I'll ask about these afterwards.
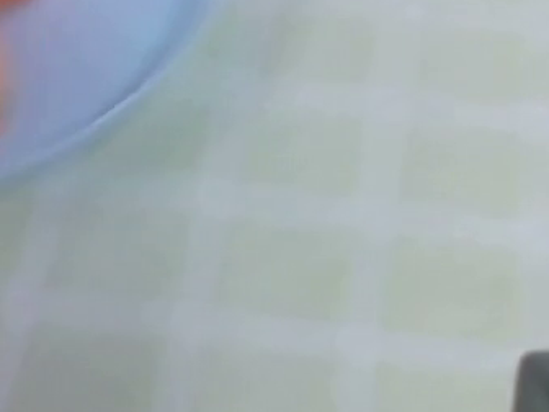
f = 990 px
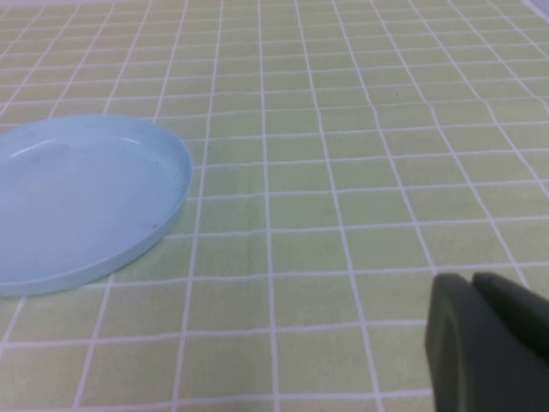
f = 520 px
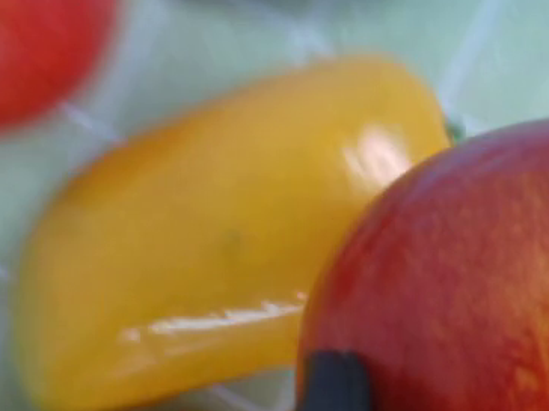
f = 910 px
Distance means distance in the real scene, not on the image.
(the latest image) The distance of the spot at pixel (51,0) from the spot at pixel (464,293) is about 132 mm.
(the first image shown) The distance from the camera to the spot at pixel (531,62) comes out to 377 mm.
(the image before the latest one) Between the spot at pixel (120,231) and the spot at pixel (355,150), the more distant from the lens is the spot at pixel (355,150).
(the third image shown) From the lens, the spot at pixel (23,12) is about 196 mm away.
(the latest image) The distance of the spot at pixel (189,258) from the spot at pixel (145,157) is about 26 mm.
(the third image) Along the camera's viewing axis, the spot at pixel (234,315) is 203 mm out.
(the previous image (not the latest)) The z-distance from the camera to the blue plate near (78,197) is 399 mm.
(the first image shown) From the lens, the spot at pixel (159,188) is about 335 mm away.
